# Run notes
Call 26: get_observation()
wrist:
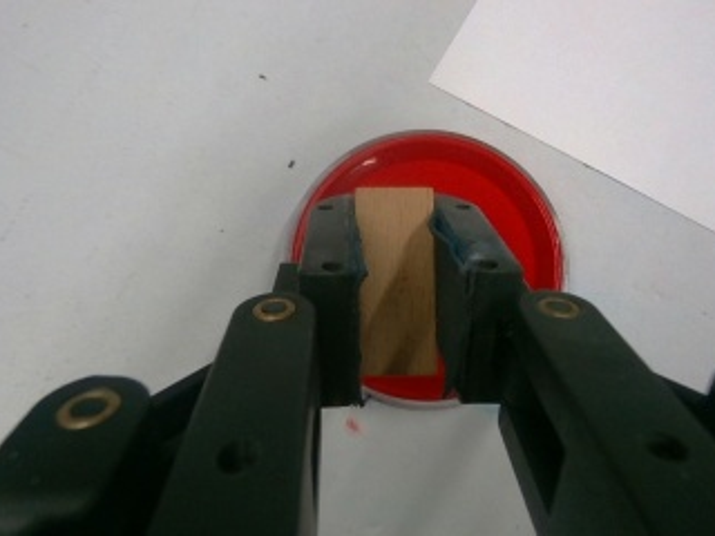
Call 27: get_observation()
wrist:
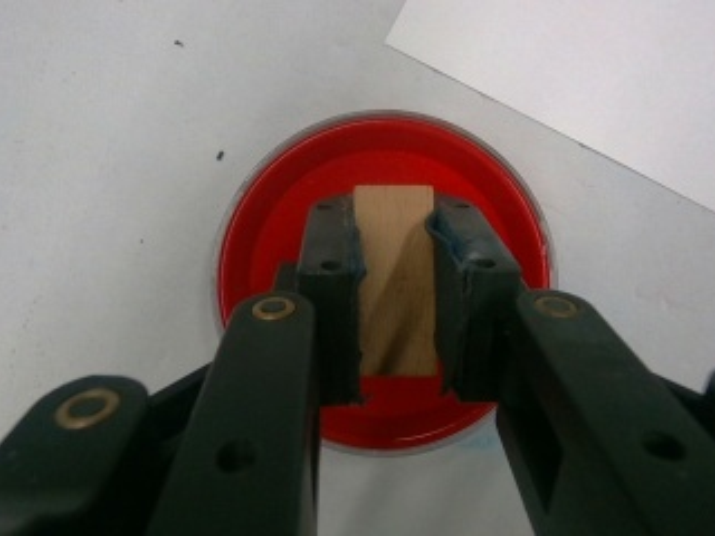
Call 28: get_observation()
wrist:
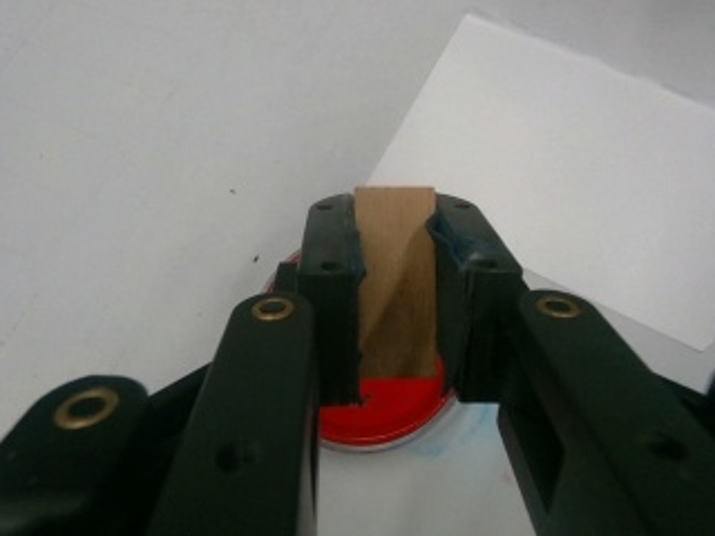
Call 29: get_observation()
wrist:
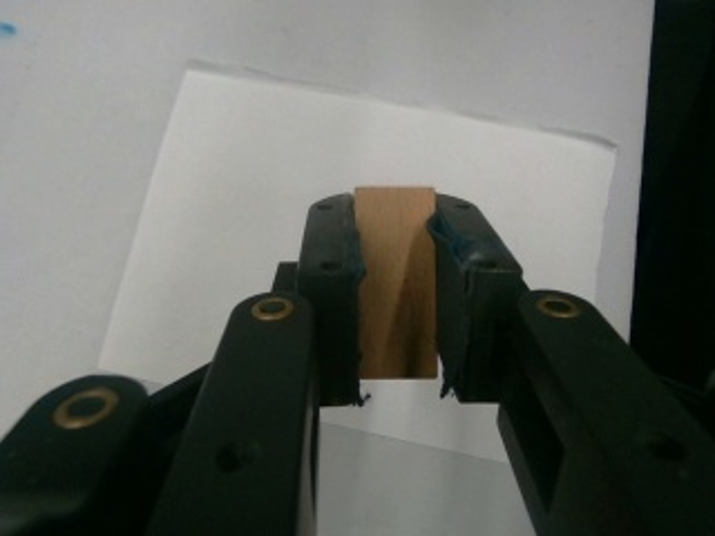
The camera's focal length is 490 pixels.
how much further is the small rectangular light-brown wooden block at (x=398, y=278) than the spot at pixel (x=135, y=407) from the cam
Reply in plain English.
The camera's distance to the small rectangular light-brown wooden block at (x=398, y=278) is greater than its distance to the spot at pixel (x=135, y=407) by 4.1 centimetres.

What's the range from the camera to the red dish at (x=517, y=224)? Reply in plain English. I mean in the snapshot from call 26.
In camera coordinates, the red dish at (x=517, y=224) has a depth of 13.7 centimetres.

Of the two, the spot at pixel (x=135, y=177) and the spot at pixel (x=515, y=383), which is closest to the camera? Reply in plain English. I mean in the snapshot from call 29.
Measured from the camera, the closer of the spot at pixel (x=135, y=177) and the spot at pixel (x=515, y=383) is the spot at pixel (x=515, y=383).

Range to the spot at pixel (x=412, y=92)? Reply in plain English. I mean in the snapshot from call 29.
Measured from the camera, the spot at pixel (x=412, y=92) is 16.2 centimetres away.

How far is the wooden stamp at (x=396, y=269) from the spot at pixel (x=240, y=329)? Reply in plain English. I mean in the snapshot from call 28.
From the wooden stamp at (x=396, y=269) to the spot at pixel (x=240, y=329) it is 4.0 centimetres.

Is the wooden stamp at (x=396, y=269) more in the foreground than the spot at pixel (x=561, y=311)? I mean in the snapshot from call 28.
No.

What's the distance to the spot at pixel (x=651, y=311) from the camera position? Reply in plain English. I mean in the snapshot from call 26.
The picture puts the spot at pixel (x=651, y=311) at a depth of 14.3 centimetres.

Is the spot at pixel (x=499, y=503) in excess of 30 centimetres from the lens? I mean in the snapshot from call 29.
No.

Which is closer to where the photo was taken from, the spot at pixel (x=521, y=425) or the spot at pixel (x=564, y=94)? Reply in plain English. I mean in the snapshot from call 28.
Checking the spot at pixel (x=521, y=425) against the spot at pixel (x=564, y=94), the one with less depth is the spot at pixel (x=521, y=425).

